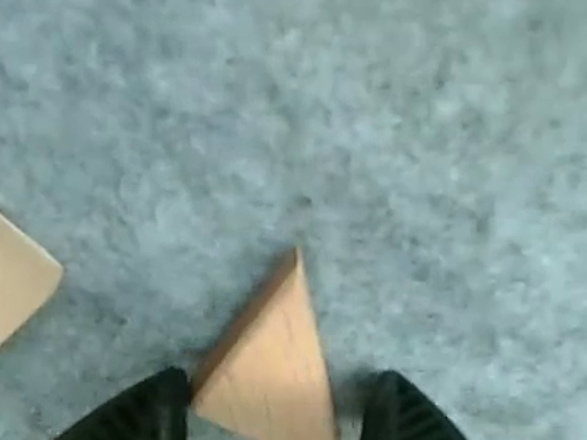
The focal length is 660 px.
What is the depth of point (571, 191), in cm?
9.6
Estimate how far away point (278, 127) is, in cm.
9.5
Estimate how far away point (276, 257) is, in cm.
10.6
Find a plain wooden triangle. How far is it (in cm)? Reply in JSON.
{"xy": [276, 370], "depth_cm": 10.9}
